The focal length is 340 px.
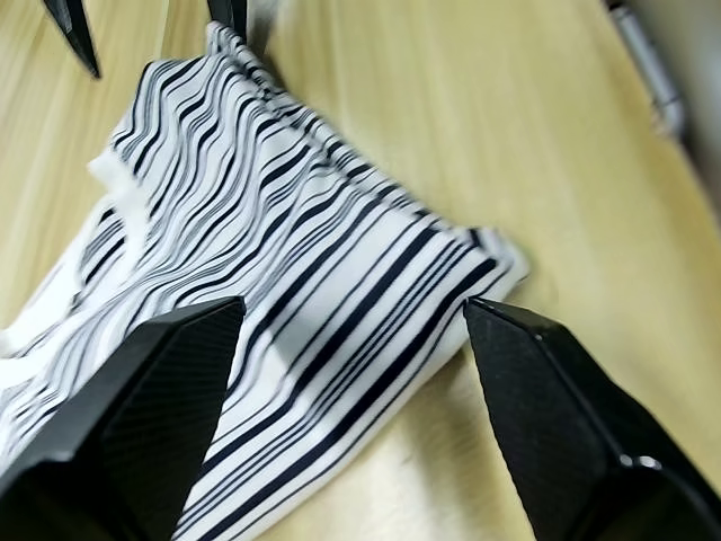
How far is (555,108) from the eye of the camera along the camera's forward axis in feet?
0.400

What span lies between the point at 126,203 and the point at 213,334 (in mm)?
188

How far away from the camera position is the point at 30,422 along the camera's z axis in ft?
0.611

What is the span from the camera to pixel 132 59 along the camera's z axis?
284mm

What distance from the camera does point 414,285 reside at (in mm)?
110

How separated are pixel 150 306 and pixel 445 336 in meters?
0.149

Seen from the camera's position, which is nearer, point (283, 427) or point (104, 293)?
point (283, 427)

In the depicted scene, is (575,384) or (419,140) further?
(419,140)

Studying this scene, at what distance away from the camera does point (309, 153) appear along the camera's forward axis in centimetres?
15.5

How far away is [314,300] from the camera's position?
12.3cm

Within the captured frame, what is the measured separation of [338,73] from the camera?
0.176 metres

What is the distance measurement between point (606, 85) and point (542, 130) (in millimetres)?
24

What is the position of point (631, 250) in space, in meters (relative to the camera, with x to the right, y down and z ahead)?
(0.079, -0.011, 0.100)

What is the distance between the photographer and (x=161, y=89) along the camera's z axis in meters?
0.223

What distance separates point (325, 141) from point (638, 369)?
145mm

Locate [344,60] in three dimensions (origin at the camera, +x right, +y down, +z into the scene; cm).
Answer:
(-1.0, -11.9, 17.7)

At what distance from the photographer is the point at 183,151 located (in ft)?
0.663

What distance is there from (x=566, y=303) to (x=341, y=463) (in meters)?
0.086

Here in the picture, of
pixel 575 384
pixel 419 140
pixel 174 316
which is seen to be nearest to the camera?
pixel 575 384

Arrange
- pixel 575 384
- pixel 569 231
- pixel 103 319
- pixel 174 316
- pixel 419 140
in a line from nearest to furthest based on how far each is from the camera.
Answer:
pixel 575 384
pixel 174 316
pixel 569 231
pixel 419 140
pixel 103 319

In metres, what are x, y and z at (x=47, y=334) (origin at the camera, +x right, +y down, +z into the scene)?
(-0.196, 0.028, 0.211)

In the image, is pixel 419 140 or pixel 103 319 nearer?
pixel 419 140

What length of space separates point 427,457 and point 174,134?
225 millimetres
